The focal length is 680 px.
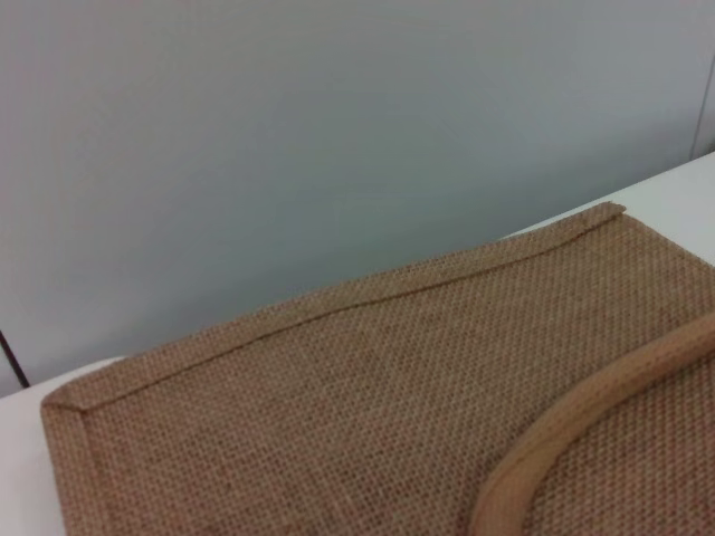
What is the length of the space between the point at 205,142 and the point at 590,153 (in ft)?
0.69

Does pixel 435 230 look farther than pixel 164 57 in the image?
Yes

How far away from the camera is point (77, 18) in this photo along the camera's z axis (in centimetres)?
21.6

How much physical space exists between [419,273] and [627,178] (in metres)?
0.18

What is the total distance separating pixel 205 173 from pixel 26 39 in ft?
0.25

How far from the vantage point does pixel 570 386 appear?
23.0 cm

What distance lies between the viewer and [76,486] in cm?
21.0

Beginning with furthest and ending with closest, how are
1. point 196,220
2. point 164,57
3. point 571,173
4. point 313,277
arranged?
point 571,173, point 313,277, point 196,220, point 164,57

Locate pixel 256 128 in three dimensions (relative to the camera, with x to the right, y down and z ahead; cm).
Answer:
(-3.6, -5.5, 26.4)

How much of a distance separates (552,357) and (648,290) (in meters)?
0.05

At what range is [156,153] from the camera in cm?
25.1

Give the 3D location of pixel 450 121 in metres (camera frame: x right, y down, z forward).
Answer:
(0.045, -0.068, 0.308)

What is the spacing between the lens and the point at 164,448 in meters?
0.22

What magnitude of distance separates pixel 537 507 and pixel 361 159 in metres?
0.16

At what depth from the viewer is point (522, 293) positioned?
270mm

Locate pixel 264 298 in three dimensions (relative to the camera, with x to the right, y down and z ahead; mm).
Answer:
(-39, 13, 308)

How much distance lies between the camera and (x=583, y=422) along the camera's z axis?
22.1 centimetres

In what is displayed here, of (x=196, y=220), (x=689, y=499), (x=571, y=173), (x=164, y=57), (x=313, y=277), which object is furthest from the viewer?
(x=571, y=173)

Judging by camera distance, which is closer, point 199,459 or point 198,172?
point 199,459

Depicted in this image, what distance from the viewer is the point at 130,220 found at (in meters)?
0.26

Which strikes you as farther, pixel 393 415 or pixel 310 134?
pixel 310 134

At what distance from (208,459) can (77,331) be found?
9.3cm

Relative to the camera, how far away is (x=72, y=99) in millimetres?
228
